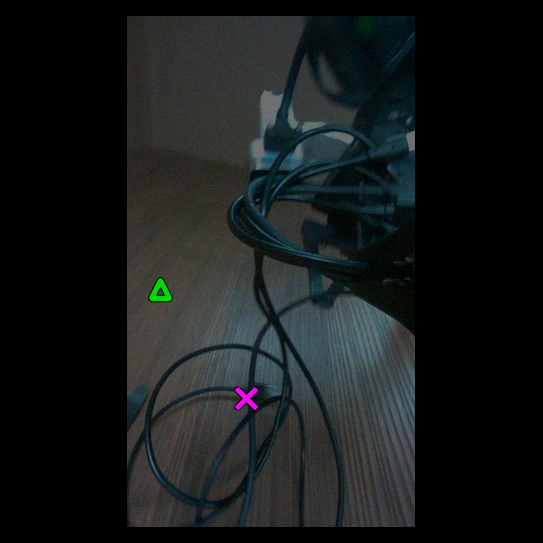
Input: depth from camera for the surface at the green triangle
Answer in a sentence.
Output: The camera is 330 millimeters from the surface at the green triangle.
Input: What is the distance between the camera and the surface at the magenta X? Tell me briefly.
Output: Depth: 238 millimeters.
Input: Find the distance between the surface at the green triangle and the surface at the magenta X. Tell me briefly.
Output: Straight line: 177 millimeters.
